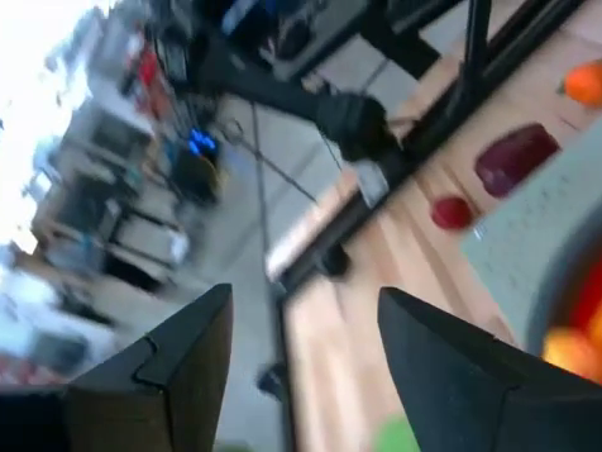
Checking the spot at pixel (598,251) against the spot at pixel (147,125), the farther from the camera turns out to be the spot at pixel (147,125).
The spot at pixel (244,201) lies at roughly 3.95 m from the camera.
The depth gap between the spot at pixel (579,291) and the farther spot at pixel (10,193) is 3.50 m.
